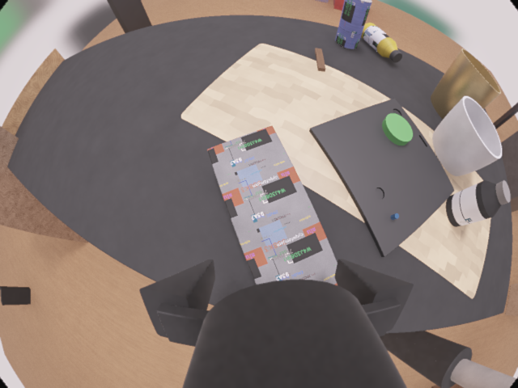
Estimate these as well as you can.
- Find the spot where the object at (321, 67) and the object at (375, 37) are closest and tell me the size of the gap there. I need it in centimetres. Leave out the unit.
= 14
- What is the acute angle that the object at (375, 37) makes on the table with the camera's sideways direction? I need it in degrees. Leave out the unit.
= 73
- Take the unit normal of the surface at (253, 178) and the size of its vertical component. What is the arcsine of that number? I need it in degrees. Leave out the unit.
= 90
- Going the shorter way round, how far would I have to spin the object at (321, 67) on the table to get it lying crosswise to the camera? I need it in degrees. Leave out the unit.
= 84
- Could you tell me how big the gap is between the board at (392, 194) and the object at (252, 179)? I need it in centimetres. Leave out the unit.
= 6
